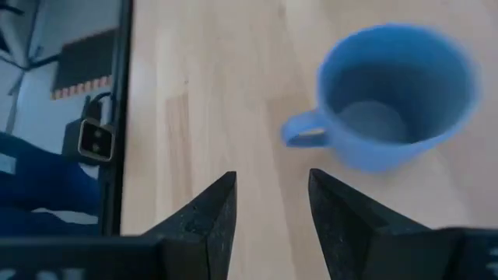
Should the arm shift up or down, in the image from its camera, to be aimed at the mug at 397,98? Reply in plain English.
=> In the wrist camera frame, the gripper points at the mug at 397,98 by going up.
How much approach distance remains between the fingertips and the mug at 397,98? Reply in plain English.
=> The approach-axis offset between the TCP and the mug at 397,98 is 125 mm.
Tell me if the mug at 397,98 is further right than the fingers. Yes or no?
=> yes
